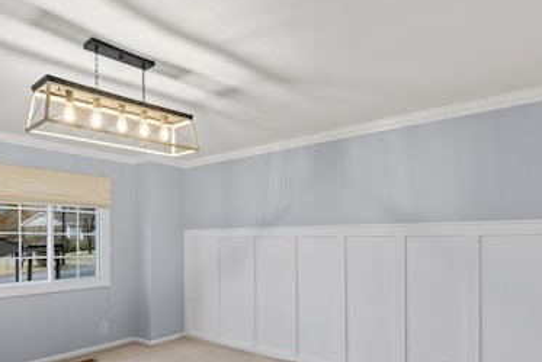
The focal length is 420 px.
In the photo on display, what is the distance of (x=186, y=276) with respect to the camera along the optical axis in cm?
559

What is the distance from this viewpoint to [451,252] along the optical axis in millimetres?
3774

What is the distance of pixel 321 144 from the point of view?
4629 mm

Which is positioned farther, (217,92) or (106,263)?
(106,263)

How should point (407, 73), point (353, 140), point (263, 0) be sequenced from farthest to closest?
point (353, 140) → point (407, 73) → point (263, 0)

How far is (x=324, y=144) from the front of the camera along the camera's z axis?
4605 millimetres

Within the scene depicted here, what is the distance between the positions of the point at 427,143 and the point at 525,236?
1.09 meters

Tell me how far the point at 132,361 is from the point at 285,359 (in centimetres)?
172

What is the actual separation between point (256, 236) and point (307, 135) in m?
1.30

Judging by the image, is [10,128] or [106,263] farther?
[106,263]

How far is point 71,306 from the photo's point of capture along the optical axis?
14.6ft

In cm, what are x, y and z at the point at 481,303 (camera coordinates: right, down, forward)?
(168, 102, 358)

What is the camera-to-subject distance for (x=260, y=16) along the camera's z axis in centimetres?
220

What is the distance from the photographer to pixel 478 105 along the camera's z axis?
12.4 ft

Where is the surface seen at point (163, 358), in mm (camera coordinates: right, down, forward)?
(-1230, 2028, 4417)

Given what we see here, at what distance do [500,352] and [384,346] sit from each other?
0.92 metres

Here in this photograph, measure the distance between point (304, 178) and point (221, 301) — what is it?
192cm

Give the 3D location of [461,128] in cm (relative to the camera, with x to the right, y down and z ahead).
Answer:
(157, -41, 389)

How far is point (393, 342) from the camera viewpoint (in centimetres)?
392

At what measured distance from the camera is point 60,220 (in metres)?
4.52

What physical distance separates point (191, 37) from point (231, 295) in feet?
11.7

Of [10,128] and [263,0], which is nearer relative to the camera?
[263,0]

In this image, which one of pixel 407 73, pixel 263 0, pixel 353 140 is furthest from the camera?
pixel 353 140
